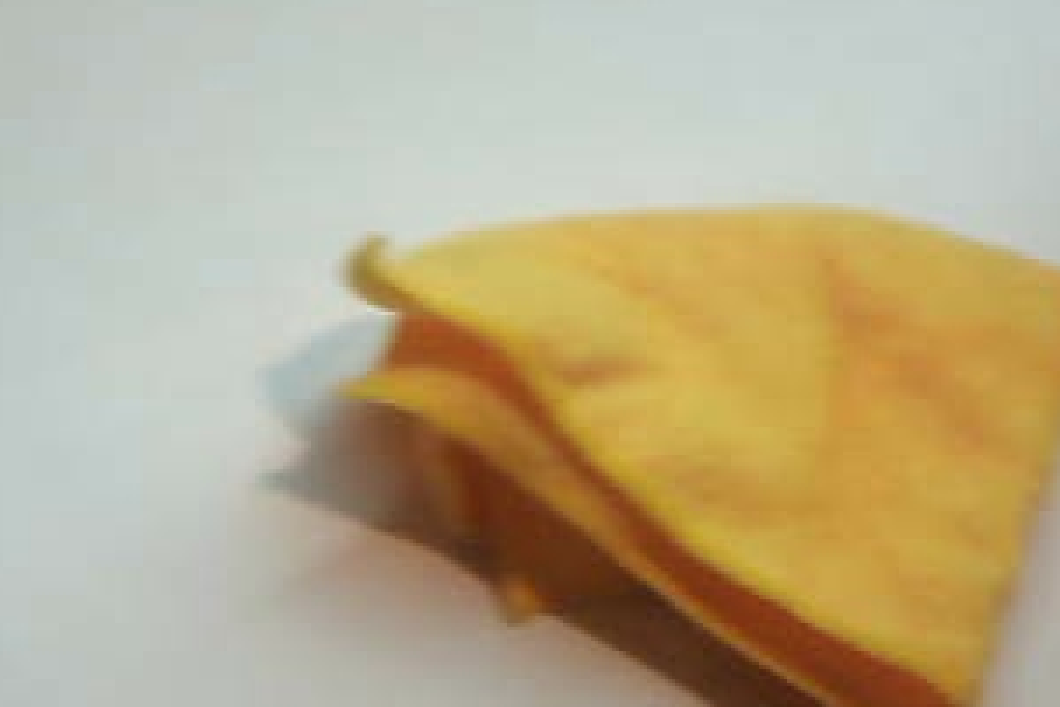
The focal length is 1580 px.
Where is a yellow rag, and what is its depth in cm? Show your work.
Position in the image: (781, 418)
Edge pixels: (376, 302), (1030, 520)
Size in the image = √((1030 − 376)² + (520 − 302)²) = 689 px
Physical size ≈ 14.3 cm
Depth = focal length × physical size ÷ size in the image = 1580 × 14.3 ÷ 689 = 32.8 cm
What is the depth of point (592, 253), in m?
0.34
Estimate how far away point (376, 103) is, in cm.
41.8
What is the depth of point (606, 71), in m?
0.45
